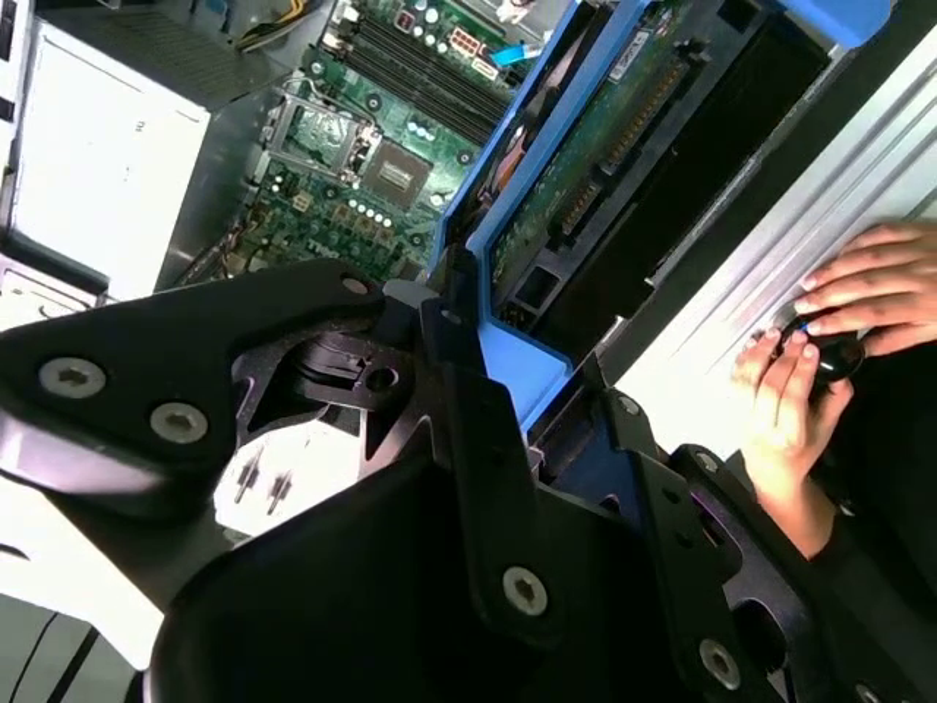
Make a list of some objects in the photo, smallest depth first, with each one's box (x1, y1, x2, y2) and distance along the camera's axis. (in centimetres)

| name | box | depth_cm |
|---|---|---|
| green circuit board | [490, 1, 690, 290] | 13.1 |
| green circuit board | [228, 0, 496, 283] | 45.0 |

